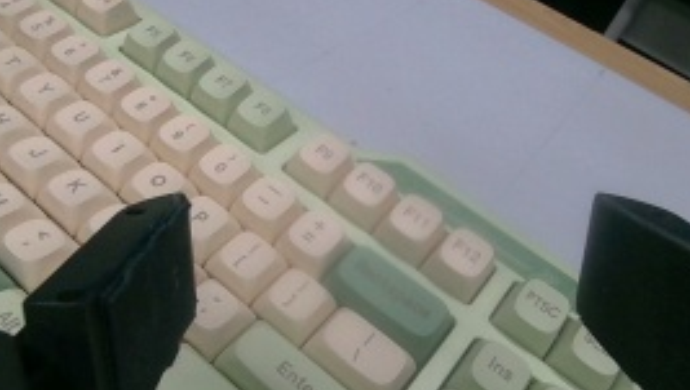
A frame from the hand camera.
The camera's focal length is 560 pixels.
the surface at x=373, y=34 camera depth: 329mm.
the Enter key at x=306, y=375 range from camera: 140mm.
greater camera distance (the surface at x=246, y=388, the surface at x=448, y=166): The surface at x=448, y=166.
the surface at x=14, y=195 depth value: 159mm.
